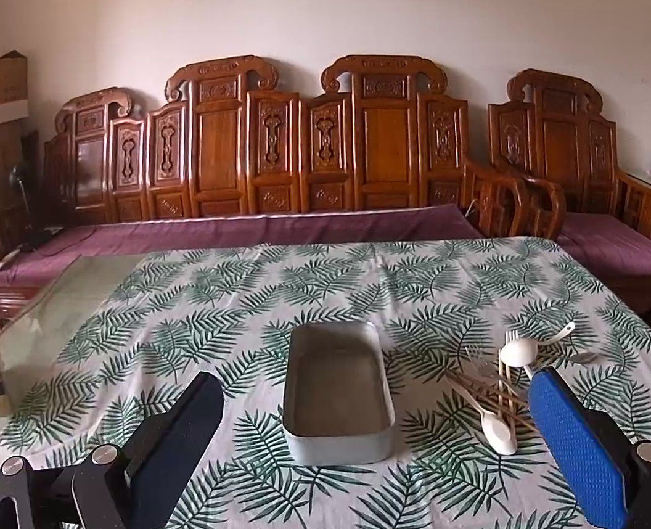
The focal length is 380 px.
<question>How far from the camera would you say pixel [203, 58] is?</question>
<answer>Approximately 1.44m.</answer>
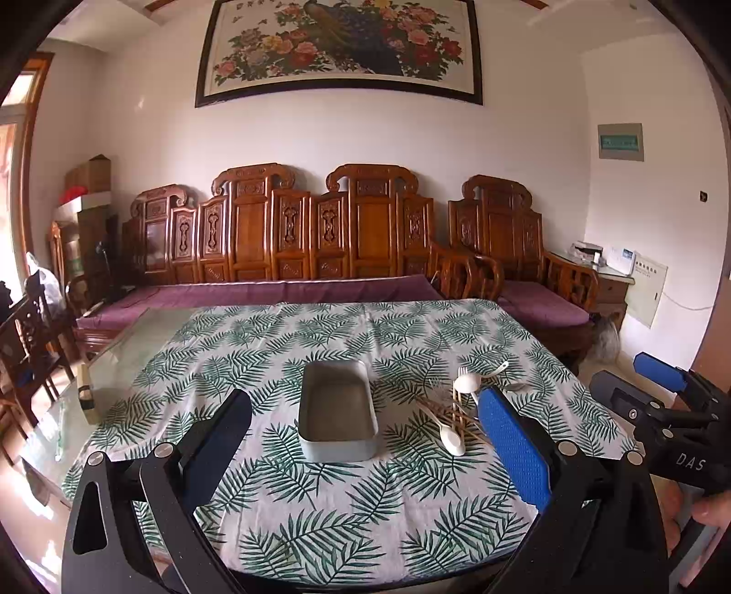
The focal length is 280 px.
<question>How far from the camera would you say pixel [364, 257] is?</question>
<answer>Approximately 1.55m.</answer>
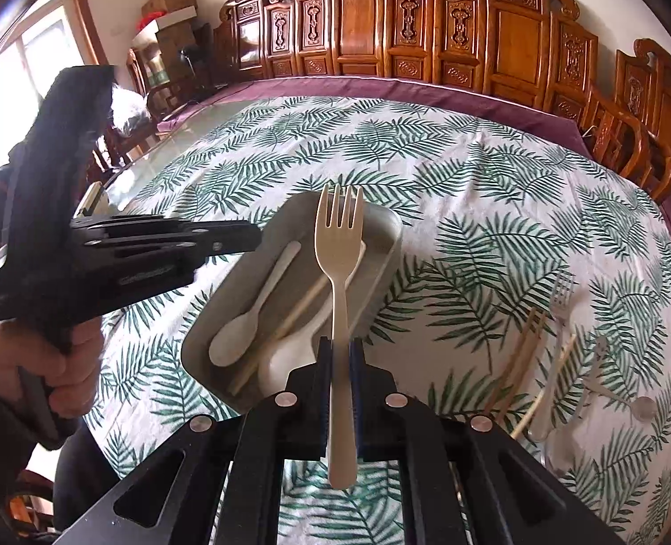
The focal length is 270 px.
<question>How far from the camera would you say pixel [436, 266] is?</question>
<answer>Approximately 0.26m.</answer>
